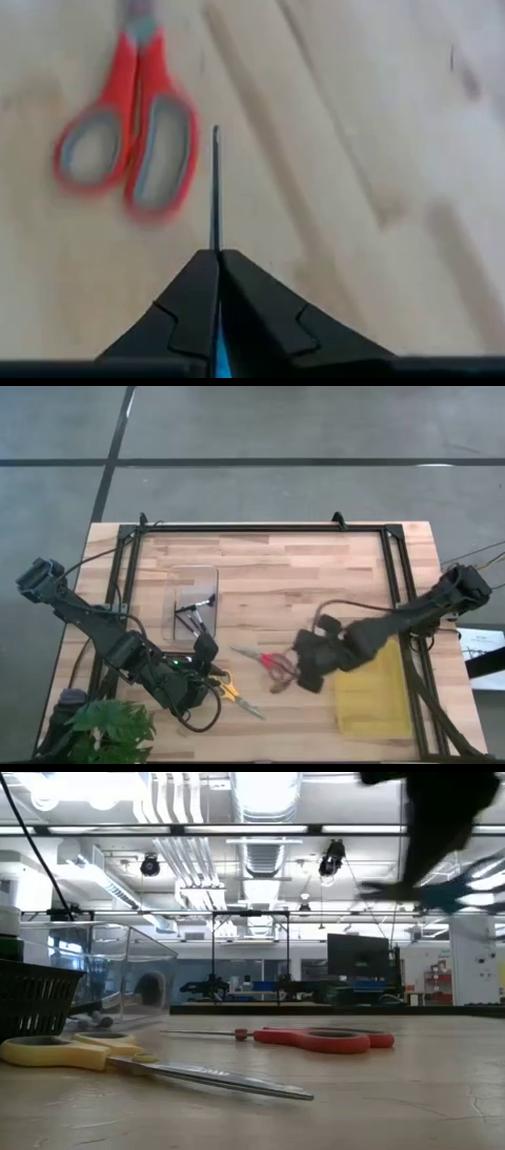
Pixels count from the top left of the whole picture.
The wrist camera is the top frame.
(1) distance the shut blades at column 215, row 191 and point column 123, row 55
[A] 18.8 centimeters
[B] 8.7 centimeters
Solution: B
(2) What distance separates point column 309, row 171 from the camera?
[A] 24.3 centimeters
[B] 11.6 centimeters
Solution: A
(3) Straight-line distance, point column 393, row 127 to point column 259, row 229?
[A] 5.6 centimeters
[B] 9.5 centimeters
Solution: B
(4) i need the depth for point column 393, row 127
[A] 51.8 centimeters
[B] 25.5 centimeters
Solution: B
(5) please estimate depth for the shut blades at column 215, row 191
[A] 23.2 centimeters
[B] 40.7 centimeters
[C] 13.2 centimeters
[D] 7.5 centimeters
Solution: A
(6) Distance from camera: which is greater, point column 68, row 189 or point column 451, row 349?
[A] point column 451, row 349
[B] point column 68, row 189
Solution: A
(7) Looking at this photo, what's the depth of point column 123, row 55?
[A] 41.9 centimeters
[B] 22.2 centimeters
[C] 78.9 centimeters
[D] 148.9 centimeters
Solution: B
